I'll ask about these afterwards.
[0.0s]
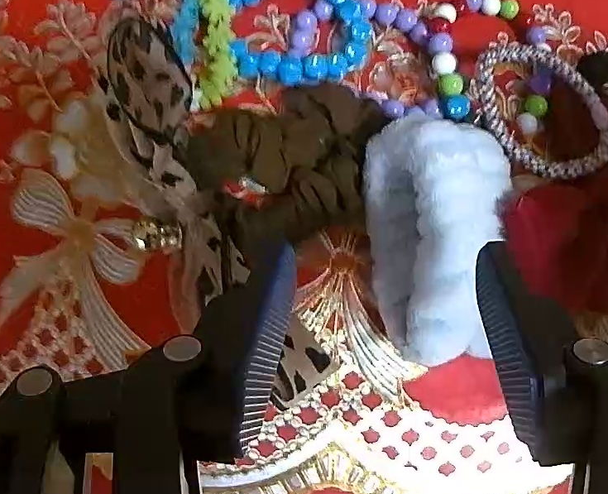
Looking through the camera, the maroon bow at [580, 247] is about 16.8cm away.
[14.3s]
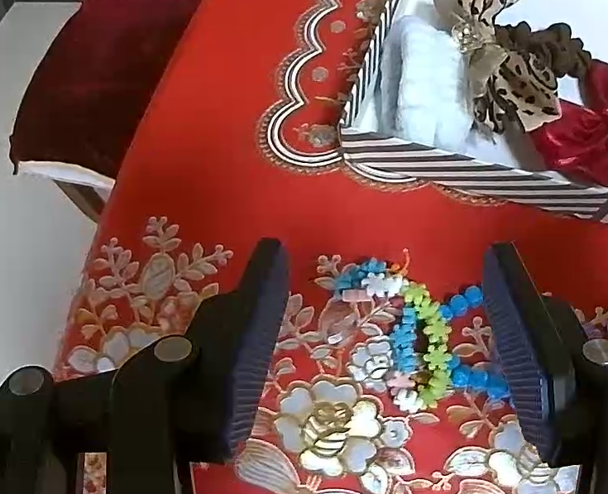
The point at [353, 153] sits 27.5cm from the camera.
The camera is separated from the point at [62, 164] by 71.4cm.
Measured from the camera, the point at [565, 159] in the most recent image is 24.2cm away.
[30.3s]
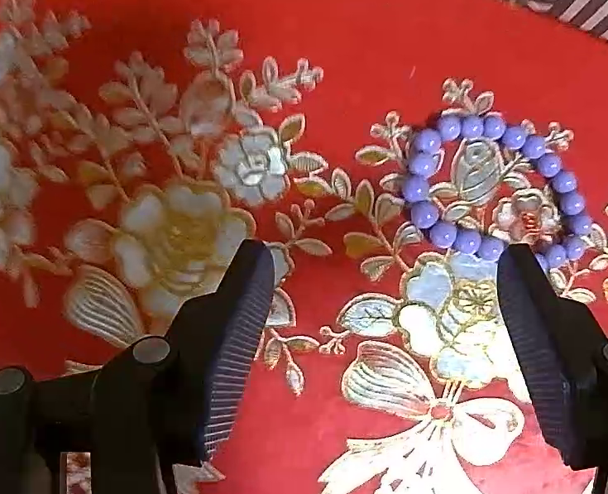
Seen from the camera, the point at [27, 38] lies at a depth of 18.7cm.
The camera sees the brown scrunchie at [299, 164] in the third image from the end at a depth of 17.4cm.
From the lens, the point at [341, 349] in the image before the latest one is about 25.1cm away.
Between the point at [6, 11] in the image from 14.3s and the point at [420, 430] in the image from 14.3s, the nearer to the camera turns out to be the point at [420, 430] in the image from 14.3s.
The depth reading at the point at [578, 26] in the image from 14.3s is 30.1cm.
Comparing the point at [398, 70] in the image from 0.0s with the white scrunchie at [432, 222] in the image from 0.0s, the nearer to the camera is the white scrunchie at [432, 222] in the image from 0.0s.
